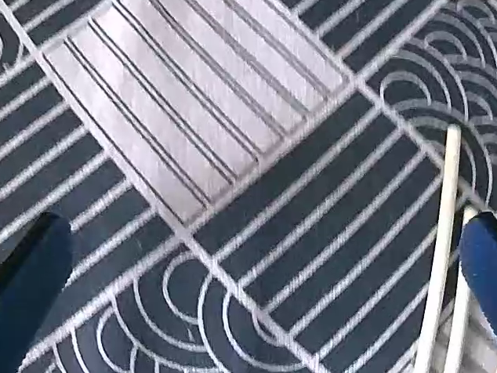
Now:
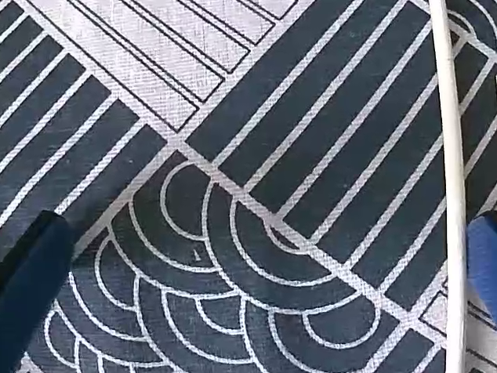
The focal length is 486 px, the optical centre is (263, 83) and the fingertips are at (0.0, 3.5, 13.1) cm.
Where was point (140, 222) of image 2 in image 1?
[142, 301]
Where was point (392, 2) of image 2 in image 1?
[389, 131]
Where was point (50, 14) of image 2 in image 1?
[72, 85]
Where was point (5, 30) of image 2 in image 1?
[26, 92]
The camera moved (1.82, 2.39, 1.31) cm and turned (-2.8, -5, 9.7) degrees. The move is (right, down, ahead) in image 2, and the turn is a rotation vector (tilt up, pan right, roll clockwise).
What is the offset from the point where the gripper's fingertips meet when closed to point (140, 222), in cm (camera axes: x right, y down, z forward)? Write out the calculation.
Same point in image 1: (142, 301)
Lens distortion: large, but it has little effect on this depth
With the camera's turn undone = (142, 301) rotated by (2.8, 5, -9.7) degrees = (223, 283)
Parallax in x = 223 − 140 = 83 px
Pixels from centre = 223 − 263 = -40 px
Depth = (focal length × move right − pixels from centre × move ahead) ÷ parallax = (486 × 1.82 − (-40) × 1.31) ÷ 83 = (884.52 − (-52.4)) ÷ 83 = 936.92 ÷ 83 = 11.3 cm
Right of the camera ≈ -3.0 cm
Down from the camera ≈ 3.4 cm
From the fingertips = (right, down, depth) − fingertips = (-3.0, 3.4, 11.3) − (0.0, 3.5, 13.1) = (-3.0, -0.1, -1.8) cm
If I closed now, would that point be between the fingertips? maybe
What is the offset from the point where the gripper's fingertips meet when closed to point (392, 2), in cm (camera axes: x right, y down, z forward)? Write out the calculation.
Same point in image 1: (389, 131)
Lens distortion: small
With the camera's turn undone = (389, 131) rotated by (2.8, 5, -9.7) degrees = (439, 82)
Parallax in y = 82 − 2 = 80 px
Pixels from centre = 82 − 83 = -1 px
Depth = (focal length × move down − pixels from centre × move ahead) ÷ parallax = (486 × 2.39 − (-1) × 1.31) ÷ 80 = (1161.54 − (-1.31)) ÷ 80 = 1162.85 ÷ 80 = 14.5 cm
Right of the camera ≈ 4.0 cm
Down from the camera ≈ -2.5 cm
From the fingertips = (right, down, depth) − fingertips = (4.0, -2.5, 14.5) − (0.0, 3.5, 13.1) = (4.0, -6.0, 1.4) cm
If I closed now, would that point be between the fingertips? no
